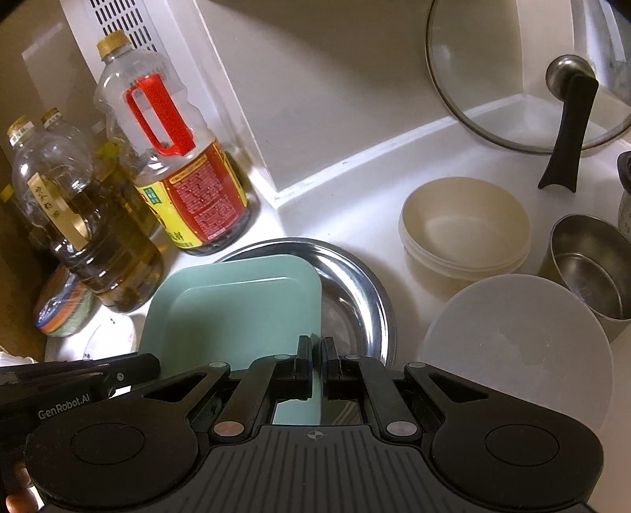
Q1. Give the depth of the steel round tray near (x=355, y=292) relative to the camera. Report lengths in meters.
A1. 0.228

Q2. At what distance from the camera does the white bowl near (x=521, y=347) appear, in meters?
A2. 0.147

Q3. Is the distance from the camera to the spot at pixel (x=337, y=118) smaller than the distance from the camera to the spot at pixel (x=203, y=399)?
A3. No.

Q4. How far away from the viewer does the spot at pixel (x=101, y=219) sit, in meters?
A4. 0.272

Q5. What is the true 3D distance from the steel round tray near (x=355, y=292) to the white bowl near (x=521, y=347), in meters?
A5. 0.129

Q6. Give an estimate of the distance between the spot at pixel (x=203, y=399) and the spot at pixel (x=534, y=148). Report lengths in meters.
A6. 0.483

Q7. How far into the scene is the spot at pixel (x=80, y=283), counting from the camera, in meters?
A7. 0.337

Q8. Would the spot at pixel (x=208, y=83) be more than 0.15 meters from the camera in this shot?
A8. Yes.

